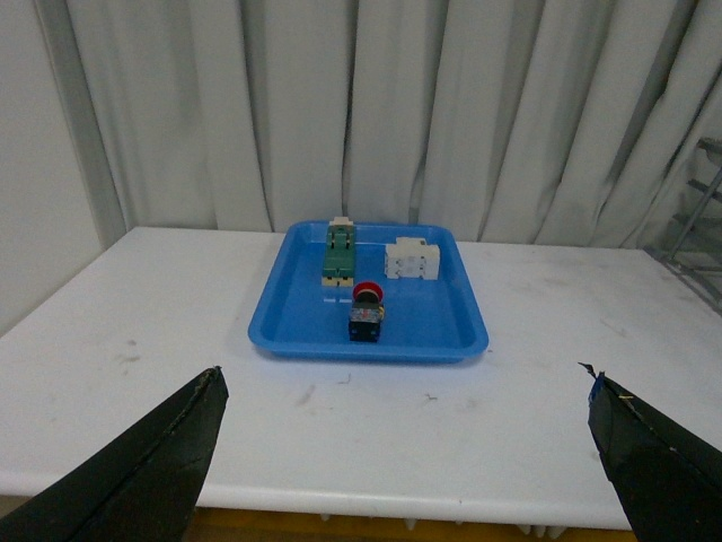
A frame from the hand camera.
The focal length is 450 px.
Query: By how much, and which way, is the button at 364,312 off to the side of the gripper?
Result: 0.4 centimetres to the left
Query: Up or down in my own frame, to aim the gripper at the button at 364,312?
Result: down
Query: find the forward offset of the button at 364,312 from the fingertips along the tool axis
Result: ~34.6 centimetres
